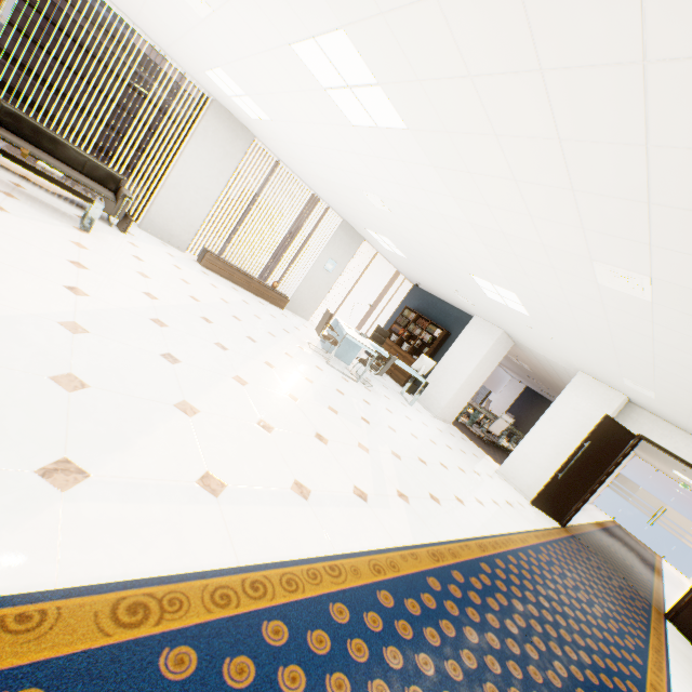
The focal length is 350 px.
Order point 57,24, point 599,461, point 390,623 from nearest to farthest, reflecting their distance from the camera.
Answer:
point 390,623 < point 599,461 < point 57,24

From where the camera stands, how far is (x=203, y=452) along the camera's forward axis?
2307 millimetres

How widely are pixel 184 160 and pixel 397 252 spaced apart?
521 centimetres

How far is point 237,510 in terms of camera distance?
2037mm

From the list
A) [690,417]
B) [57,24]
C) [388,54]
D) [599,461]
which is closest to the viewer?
[388,54]

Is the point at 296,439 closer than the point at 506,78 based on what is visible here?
No

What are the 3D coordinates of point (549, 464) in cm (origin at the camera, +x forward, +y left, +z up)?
(759, -447, -260)

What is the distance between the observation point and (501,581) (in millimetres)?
3352

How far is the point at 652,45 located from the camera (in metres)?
1.47

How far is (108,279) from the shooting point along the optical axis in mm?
3854

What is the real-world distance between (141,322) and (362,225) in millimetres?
6504

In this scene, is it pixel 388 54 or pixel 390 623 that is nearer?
pixel 390 623

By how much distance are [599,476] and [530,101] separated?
7881 millimetres

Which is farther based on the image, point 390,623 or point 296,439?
point 296,439

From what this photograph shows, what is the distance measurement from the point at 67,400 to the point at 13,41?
210ft

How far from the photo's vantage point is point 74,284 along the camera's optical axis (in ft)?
10.6

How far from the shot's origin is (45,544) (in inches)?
51.1

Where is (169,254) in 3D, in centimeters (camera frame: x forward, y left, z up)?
(679, 347, 179)

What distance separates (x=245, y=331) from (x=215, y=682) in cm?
458

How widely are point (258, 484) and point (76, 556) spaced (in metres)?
1.14

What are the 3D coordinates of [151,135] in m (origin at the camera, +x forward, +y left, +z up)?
(50.69, 28.43, 30.81)

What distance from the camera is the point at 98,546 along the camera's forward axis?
4.60 feet

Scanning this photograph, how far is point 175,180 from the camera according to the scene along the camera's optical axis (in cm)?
714
